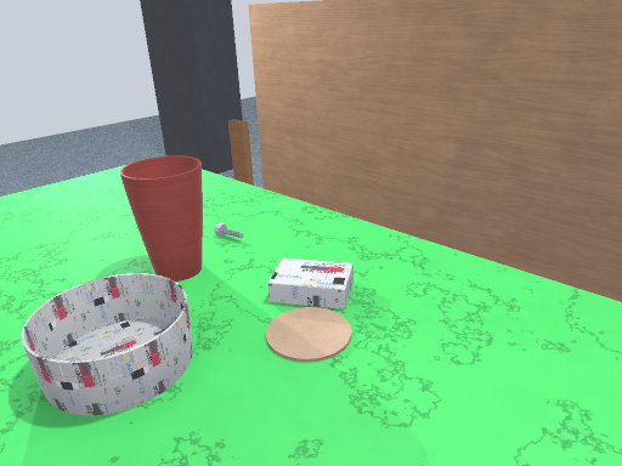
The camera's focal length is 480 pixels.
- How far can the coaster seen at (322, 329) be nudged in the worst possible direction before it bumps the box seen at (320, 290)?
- 0.006 m
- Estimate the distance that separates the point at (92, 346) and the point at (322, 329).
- 0.229 m
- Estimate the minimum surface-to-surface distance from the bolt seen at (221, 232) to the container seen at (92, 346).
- 0.198 m
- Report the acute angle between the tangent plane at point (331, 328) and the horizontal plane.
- 0 degrees
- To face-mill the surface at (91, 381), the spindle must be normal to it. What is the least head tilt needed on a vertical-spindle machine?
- 88 degrees
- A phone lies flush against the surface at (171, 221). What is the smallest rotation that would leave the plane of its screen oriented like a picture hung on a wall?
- 7 degrees
